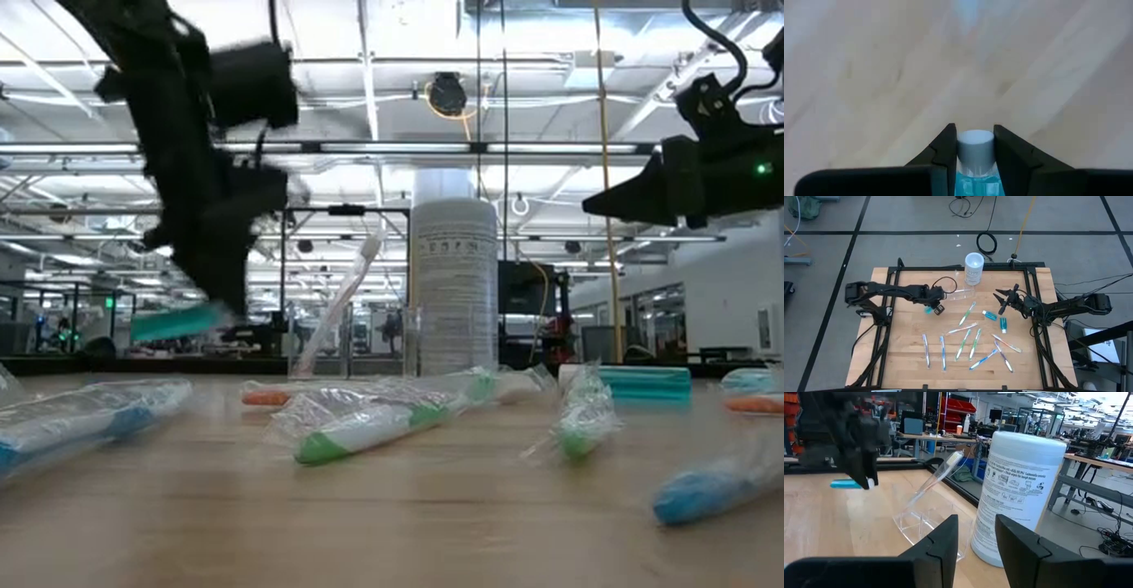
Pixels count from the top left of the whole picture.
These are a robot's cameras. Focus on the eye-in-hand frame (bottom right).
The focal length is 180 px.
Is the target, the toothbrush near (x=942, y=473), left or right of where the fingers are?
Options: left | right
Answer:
left
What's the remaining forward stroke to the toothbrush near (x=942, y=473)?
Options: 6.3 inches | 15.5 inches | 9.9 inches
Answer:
9.9 inches
